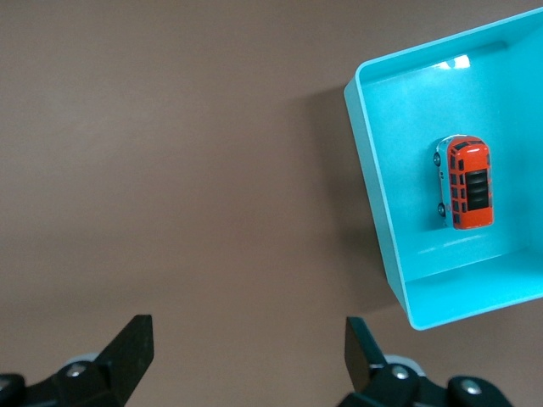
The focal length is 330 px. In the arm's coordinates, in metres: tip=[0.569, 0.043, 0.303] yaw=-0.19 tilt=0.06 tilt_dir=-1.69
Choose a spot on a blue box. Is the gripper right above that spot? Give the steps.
Blue box: at (472, 82)
Where the gripper would land: (262, 208)
Gap right in the picture ≈ 0.283 m
Gap up in the picture ≈ 0.168 m
Picture right, in the arm's axes = (cos(yaw), sin(yaw)) = (cos(-0.19), sin(-0.19)) = (0.982, -0.189)
Picture up, in the arm's axes = (-sin(yaw), cos(yaw)) = (0.189, 0.982)
Move = gap right · picture right + gap up · picture up = 0.283 · (0.982, -0.189) + 0.168 · (0.189, 0.982) = (0.310, 0.111) m
Goal = tip + move = (0.569, 0.043) + (0.310, 0.111) = (0.879, 0.154) m
Distance to move = √(0.310² + 0.111²) = 0.329 m
Lined up (within 0.02 m)? 0.329 ≥ 0.02, so no
